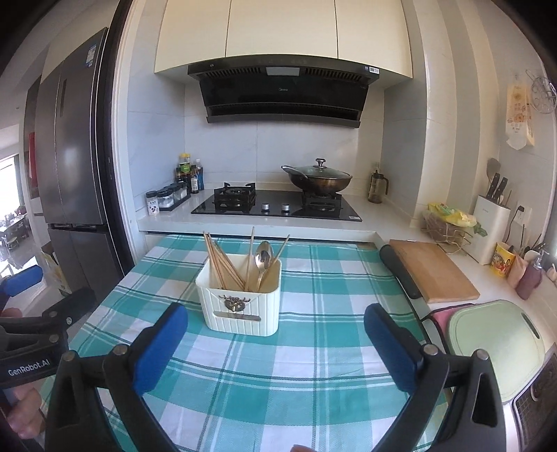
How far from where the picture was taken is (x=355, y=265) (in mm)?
675

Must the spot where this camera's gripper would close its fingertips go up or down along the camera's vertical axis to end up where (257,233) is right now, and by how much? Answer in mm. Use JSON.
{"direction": "up", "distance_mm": 64}

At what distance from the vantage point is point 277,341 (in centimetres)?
41.5

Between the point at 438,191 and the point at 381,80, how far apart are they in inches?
26.29

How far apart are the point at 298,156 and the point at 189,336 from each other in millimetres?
1142

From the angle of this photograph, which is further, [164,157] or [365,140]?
[365,140]

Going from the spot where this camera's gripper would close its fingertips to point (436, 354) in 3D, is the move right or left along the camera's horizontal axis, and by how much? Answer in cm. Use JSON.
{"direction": "right", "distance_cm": 6.5}

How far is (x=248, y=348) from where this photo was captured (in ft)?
1.296

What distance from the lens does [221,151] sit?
1.233 m

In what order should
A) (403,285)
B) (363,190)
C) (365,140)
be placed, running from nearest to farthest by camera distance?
1. (403,285)
2. (365,140)
3. (363,190)

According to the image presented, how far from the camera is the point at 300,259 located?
0.706 meters

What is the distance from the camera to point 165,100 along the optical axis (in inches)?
34.26

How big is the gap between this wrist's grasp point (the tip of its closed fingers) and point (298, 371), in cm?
30.5

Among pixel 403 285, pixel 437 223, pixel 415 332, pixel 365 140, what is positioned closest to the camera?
pixel 415 332

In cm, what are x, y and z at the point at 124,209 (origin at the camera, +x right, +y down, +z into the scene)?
(-64.4, -13.3, 74.5)

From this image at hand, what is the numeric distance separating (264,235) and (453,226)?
30.53 inches

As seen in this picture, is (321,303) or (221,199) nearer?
(321,303)

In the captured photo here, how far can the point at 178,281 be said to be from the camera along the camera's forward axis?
57.7 centimetres

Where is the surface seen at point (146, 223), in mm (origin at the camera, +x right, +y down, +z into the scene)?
(-579, -78, 842)

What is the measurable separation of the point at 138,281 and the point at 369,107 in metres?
1.469

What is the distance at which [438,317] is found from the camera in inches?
13.92

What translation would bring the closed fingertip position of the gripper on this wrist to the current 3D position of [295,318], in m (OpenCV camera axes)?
(0.046, 0.145, 0.345)

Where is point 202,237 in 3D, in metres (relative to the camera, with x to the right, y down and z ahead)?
(-0.287, -0.013, 0.818)

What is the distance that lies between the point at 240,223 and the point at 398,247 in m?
0.581

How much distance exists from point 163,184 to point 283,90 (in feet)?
2.678

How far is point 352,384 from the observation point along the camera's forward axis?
31.1 cm

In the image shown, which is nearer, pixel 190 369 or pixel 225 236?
pixel 190 369
